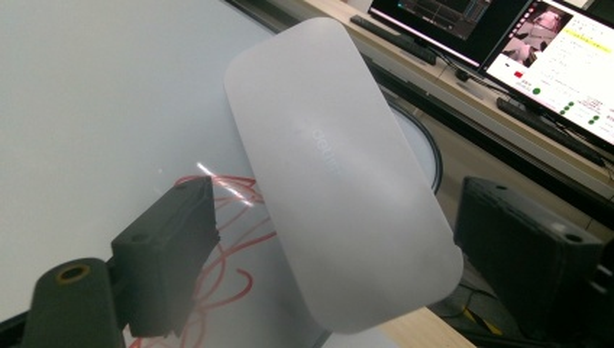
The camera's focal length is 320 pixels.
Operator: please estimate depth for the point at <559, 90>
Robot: 1.33 m
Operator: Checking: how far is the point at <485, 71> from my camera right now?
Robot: 1.45 m
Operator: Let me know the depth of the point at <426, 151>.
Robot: 0.15 m
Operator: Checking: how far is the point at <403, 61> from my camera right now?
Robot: 1.33 m
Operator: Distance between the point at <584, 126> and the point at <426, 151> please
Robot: 1.64 m
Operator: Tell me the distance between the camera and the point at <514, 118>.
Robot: 1.29 m
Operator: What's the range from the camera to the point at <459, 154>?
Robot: 1.35 m
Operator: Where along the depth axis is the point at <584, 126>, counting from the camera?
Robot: 1.33 m
